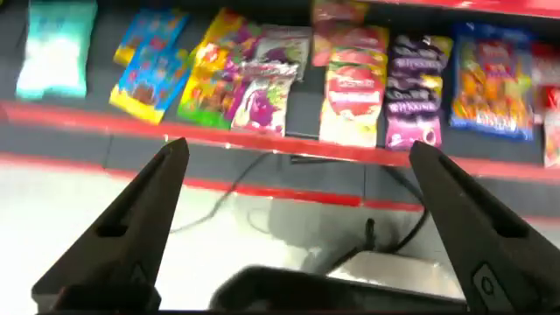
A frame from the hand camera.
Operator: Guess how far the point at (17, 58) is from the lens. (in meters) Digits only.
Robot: 0.602
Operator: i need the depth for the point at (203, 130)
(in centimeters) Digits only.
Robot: 57.4
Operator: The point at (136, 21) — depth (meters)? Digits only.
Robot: 0.592
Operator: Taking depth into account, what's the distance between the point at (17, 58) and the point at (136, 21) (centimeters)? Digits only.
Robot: 25.9
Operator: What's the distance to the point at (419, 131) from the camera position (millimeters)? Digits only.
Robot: 560
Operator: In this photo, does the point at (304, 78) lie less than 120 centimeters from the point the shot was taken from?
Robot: Yes.
